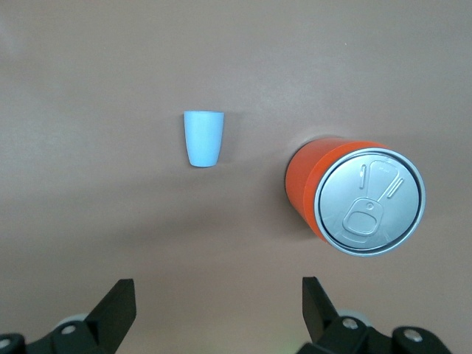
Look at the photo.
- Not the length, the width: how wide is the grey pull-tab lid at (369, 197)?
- ~163 mm.
